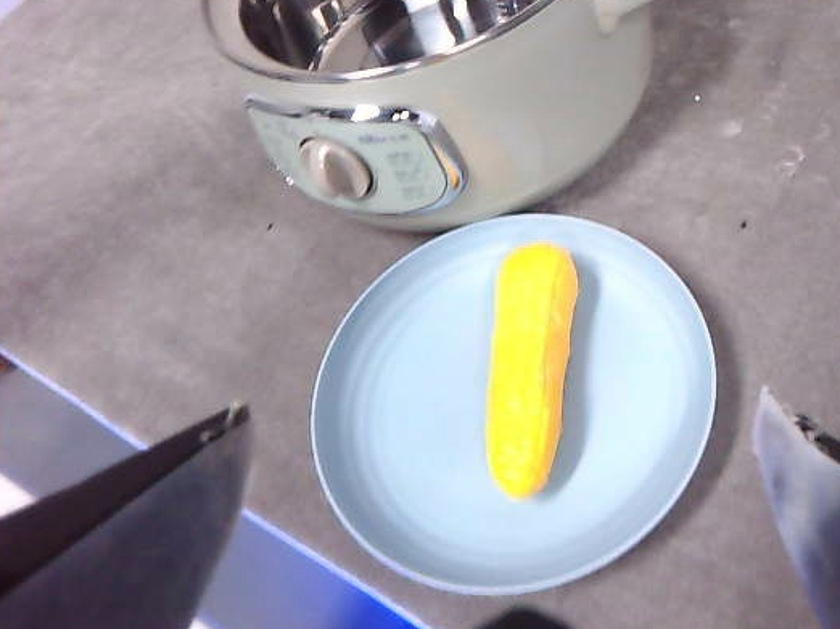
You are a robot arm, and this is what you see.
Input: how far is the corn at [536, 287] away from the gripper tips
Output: 9.2 in, roughly.
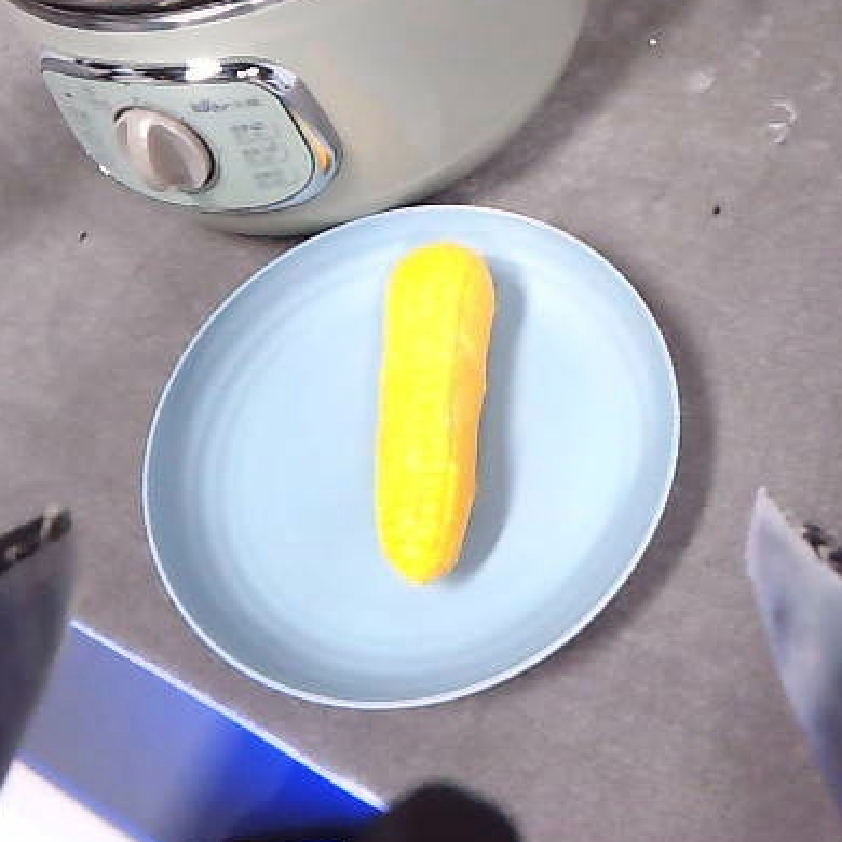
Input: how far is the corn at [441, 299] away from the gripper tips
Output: 9.3 in, roughly.
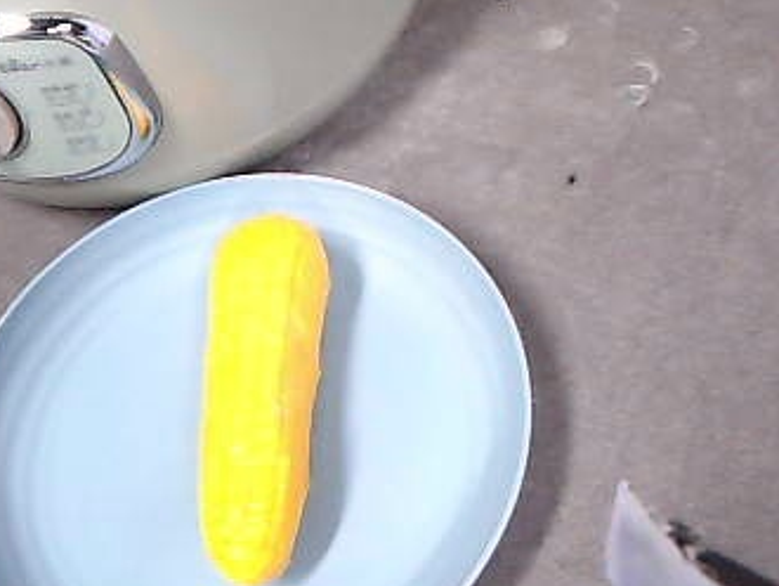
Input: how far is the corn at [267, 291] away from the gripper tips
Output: 9.1 in, roughly.
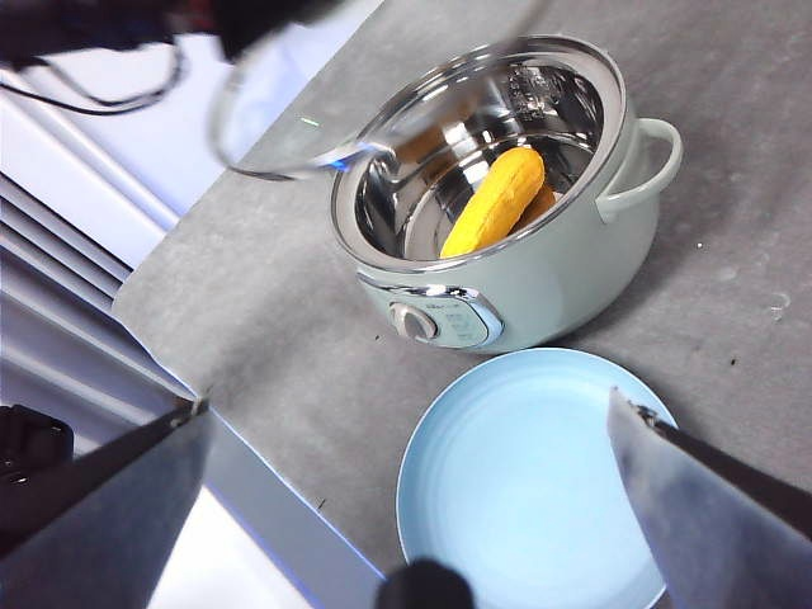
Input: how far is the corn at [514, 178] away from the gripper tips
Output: 14.5 in, roughly.
